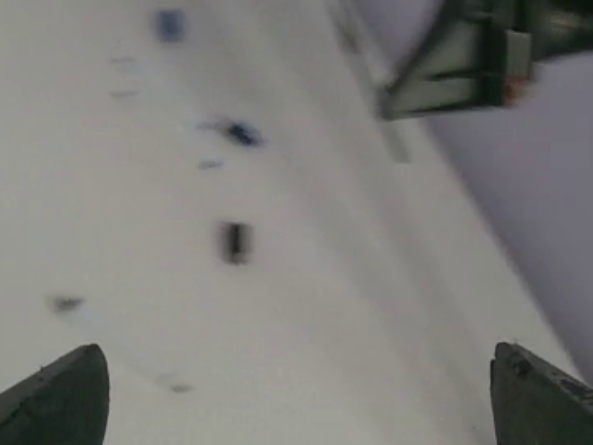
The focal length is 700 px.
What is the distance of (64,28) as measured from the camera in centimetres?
53.8

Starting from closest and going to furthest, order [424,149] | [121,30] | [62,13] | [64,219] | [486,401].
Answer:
[64,219], [62,13], [121,30], [486,401], [424,149]

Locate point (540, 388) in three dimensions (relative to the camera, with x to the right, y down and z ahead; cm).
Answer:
(4.2, 2.8, 11.7)

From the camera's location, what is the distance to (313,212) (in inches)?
24.57

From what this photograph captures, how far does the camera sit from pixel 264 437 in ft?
1.446

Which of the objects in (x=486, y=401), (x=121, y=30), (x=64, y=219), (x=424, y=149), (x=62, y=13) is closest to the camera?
(x=64, y=219)

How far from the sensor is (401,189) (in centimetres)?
77.3

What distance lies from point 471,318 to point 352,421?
25.9 cm

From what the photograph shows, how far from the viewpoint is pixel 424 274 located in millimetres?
702

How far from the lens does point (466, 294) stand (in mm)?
741

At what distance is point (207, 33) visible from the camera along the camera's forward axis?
677mm

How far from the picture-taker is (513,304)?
2.653ft

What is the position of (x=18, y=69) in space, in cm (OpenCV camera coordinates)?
(-18.7, -10.2, 48.1)

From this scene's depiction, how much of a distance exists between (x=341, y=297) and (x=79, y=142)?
0.795 feet

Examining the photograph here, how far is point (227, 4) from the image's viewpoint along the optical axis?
735mm

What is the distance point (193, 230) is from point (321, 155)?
0.734 feet

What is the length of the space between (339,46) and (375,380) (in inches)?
18.43

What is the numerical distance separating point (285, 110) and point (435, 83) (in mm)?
250

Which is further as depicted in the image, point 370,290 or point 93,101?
point 370,290

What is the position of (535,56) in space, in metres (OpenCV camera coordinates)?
(0.158, -0.109, 0.467)

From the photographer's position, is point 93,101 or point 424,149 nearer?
point 93,101

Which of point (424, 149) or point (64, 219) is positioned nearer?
point (64, 219)

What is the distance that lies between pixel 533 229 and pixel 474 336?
0.810ft
